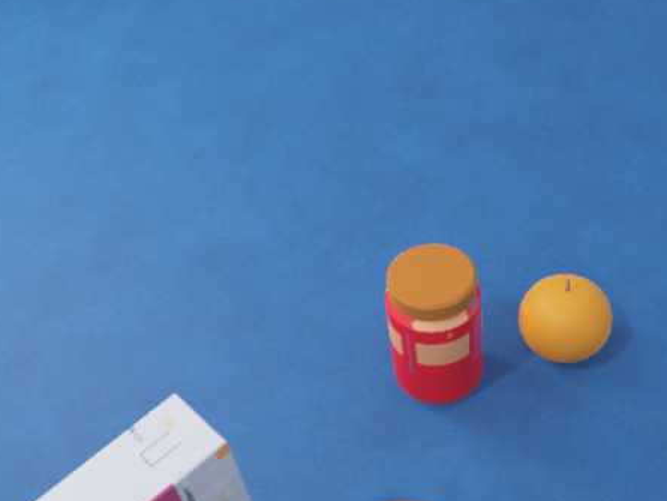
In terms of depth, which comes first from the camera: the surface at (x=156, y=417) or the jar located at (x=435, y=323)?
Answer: the surface at (x=156, y=417)
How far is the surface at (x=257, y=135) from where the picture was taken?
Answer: 84.1 centimeters
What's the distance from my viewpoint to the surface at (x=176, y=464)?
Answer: 37.0 centimeters
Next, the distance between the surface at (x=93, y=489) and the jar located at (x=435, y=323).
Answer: 24.6 centimeters
